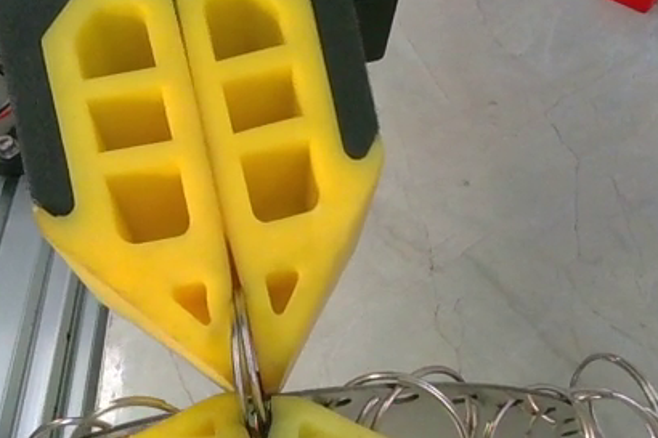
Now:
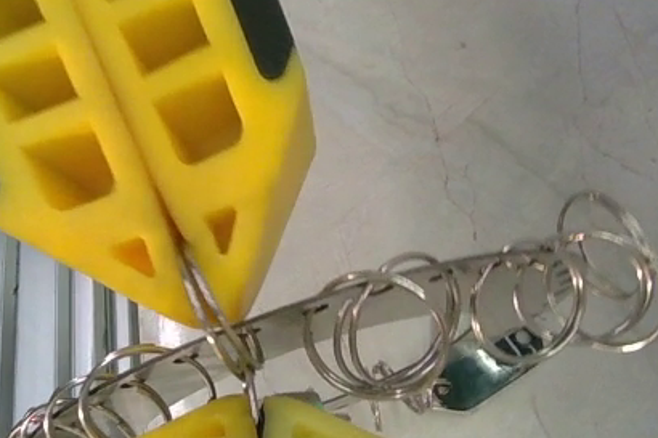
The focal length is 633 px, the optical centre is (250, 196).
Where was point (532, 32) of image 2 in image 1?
[532, 183]
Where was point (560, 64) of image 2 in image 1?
[557, 218]
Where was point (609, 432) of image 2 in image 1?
out of view
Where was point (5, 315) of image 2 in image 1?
out of view
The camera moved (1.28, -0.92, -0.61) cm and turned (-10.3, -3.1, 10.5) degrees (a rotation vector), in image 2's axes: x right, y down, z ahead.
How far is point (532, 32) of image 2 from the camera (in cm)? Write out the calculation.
In image 1: (532, 183)
Lens distortion: small
Corrected for the turn = (532, 183) rotated by (10.3, 3.1, -10.5) degrees = (564, 8)
Parallax in x = 564 - 532 = 32 px
Pixels from centre = 564 - 250 = 314 px
Depth = (focal length × move right - pixels from centre × move ahead) / parallax = (633 × 1.28 - 314 × (-0.61)) / 32 = (810.24 - (-191.54)) / 32 = 1001.78 / 32 = 31.3 cm
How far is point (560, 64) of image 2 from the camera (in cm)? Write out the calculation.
In image 1: (557, 218)
Lens distortion: small
Corrected for the turn = (557, 218) rotated by (10.3, 3.1, -10.5) degrees = (595, 40)
Parallax in x = 595 - 560 = 35 px
Pixels from centre = 595 - 250 = 345 px
Depth = (focal length × move right - pixels from centre × move ahead) / parallax = (633 × 1.28 - 345 × (-0.61)) / 35 = (810.24 - (-210.45)) / 35 = 1020.69 / 35 = 29.2 cm
